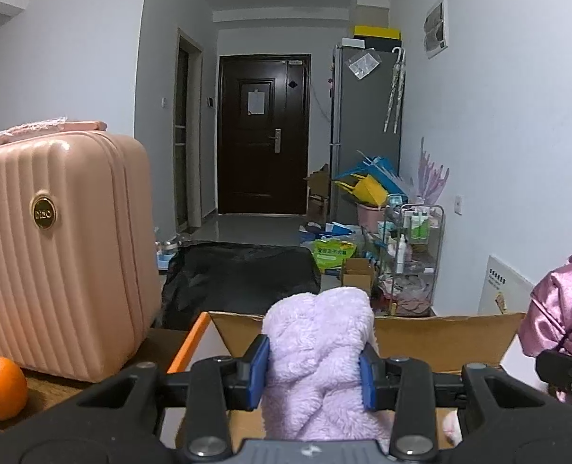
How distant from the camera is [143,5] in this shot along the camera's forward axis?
2069 millimetres

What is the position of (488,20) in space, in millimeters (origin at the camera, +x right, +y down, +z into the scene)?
(827, -924, 1119)

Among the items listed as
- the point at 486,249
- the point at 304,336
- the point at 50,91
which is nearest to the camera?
the point at 304,336

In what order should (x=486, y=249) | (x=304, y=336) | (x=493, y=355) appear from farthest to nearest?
(x=486, y=249) → (x=493, y=355) → (x=304, y=336)

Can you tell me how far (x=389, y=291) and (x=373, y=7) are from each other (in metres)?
2.794

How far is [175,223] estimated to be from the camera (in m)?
3.295

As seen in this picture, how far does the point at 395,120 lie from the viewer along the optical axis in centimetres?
263.3

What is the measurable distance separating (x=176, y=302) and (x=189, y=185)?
9.613 ft

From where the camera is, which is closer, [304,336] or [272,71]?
[304,336]

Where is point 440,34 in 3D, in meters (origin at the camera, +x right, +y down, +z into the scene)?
(0.840, -1.137, 1.638)

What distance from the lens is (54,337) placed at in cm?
26.3

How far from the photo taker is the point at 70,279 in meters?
0.248

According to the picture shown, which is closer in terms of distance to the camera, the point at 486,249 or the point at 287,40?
the point at 486,249

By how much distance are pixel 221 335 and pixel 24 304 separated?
19.5cm

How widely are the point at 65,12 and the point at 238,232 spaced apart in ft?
9.664

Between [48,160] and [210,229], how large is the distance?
3.878m

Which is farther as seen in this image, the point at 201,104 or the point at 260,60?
the point at 260,60

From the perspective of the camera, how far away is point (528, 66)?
0.905 metres

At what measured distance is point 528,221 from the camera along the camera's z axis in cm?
97.4

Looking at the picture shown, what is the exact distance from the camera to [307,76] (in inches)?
165.81

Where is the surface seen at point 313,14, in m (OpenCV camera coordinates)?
(0.288, -2.665, 3.723)

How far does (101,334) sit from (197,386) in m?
0.233

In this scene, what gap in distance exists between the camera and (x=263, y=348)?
127 millimetres
